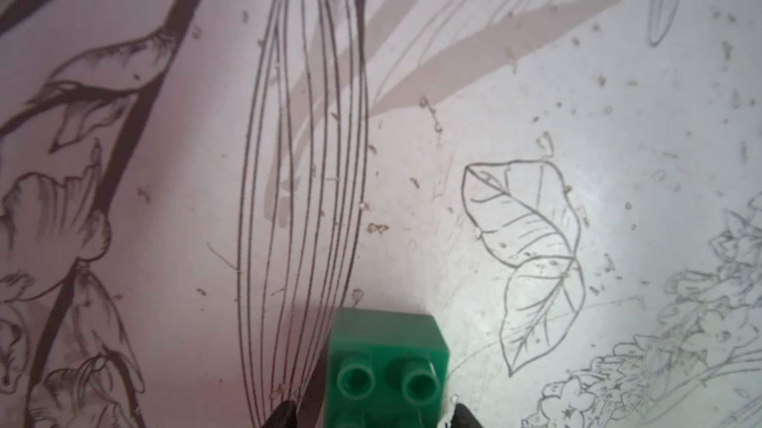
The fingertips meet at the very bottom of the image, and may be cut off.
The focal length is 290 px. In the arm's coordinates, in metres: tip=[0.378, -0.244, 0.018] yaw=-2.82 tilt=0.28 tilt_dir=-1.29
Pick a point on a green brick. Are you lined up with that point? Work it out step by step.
Green brick: pixel (381, 404)
Where the gripper would land: (375, 420)
Offset right in the image ≈ 0.001 m
Offset up in the image ≈ 0.016 m
Image right, in the arm's axes = (cos(yaw), sin(yaw)) = (cos(-2.82), sin(-2.82)) = (-0.949, -0.316)
Image up, in the arm's axes = (-sin(yaw), cos(yaw)) = (0.316, -0.949)
Move = offset right × image right + offset up × image up = 0.001 × (-0.949, -0.316) + 0.016 × (0.316, -0.949) = (0.004, -0.015) m
New position = tip + move = (0.378, -0.244) + (0.004, -0.015) = (0.382, -0.259) m
Length of the move = √(0.004² + (-0.015)²) = 0.016 m
Lined up (within 0.02 m)? 0.016 < 0.02, so yes
